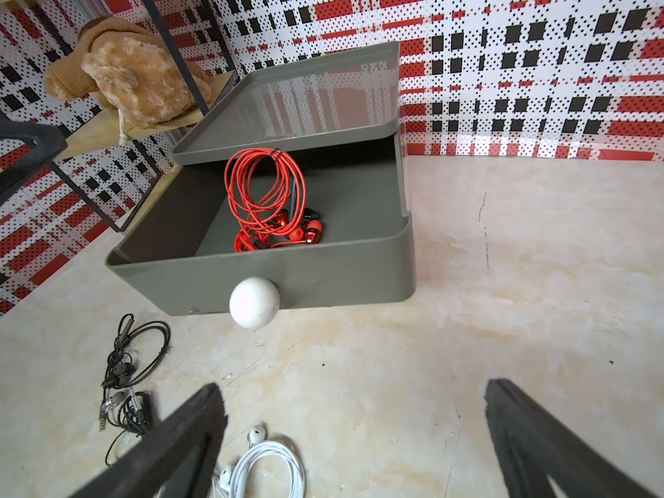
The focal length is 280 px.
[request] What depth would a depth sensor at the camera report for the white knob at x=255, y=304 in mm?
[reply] I'd say 164 millimetres.
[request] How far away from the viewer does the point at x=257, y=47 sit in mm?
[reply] Looks like 567 millimetres.
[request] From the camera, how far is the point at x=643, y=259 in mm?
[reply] Somewhere near 297 millimetres.
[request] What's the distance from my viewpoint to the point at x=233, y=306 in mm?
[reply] Its depth is about 166 millimetres.
